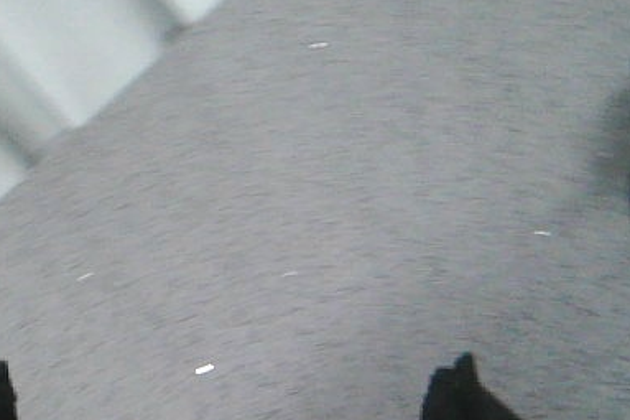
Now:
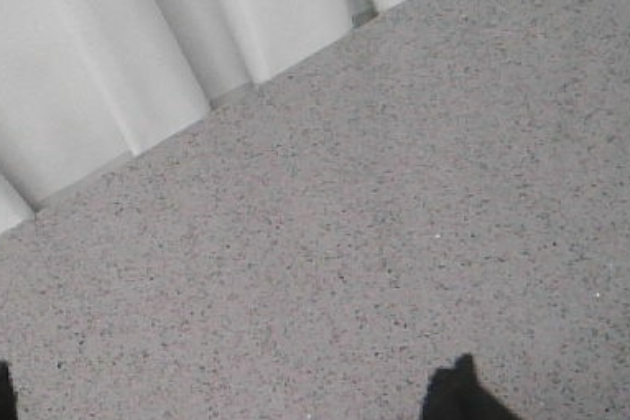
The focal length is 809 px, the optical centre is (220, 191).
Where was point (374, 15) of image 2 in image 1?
[180, 31]
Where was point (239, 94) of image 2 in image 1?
[57, 144]
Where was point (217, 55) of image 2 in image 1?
[19, 110]
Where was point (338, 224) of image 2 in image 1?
[183, 280]
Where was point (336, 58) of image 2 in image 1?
[152, 86]
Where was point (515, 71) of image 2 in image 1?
[338, 70]
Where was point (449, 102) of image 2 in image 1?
[277, 117]
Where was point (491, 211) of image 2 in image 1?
[339, 234]
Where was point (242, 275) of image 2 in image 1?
[90, 362]
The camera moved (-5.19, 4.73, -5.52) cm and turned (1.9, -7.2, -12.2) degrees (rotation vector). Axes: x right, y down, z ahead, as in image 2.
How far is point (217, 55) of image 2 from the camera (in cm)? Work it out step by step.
Same point in image 1: (19, 110)
Lens distortion: small
With the camera's turn undone = (19, 110) rotated by (-1.9, 7.2, 12.2) degrees = (142, 109)
Disparity in x = 142 - 217 = -75 px
Pixels from centre = 142 - 220 = -78 px
Depth = (focal length · move right - pixels from centre · move ahead) / disparity = (809 · (-5.19) - (-78) · (-5.52)) / (-75) = (-4198.71 - 430.56) / (-75) = -4629.27 / (-75) = 61.7 cm
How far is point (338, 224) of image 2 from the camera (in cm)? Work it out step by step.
Same point in image 1: (183, 280)
Lens distortion: small
With the camera's turn undone = (183, 280) rotated by (-1.9, 7.2, 12.2) degrees = (263, 308)
Disparity in y = 308 - 224 = 84 px
Pixels from centre = 308 - 191 = 117 px
Depth = (focal length · move down - pixels from centre · move ahead) / disparity = (809 · 4.73 - 117 · (-5.52)) / 84 = (3826.57 - (-645.84)) / 84 = 4472.41 / 84 = 53.2 cm
